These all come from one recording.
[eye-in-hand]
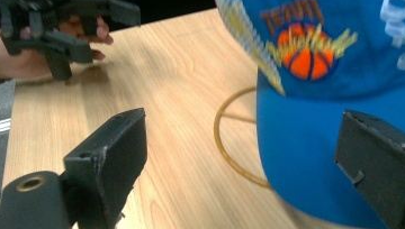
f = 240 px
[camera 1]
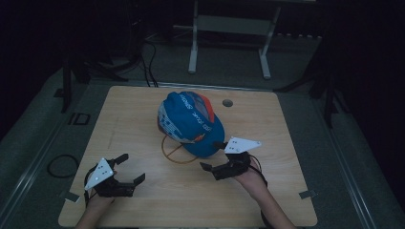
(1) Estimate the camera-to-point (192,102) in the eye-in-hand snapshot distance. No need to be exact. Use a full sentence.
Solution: The distance between the lens and point (192,102) in the eye-in-hand snapshot is 13 inches.
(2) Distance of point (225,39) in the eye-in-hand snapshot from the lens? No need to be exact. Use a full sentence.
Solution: Point (225,39) in the eye-in-hand snapshot sits 17 inches from the camera.
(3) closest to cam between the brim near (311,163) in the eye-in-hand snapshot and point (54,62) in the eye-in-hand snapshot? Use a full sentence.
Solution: Checking the brim near (311,163) in the eye-in-hand snapshot against point (54,62) in the eye-in-hand snapshot, the one with less depth is the brim near (311,163) in the eye-in-hand snapshot.
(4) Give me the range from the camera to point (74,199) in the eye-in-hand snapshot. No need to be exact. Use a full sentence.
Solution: The camera sees point (74,199) in the eye-in-hand snapshot at a depth of 3 inches.
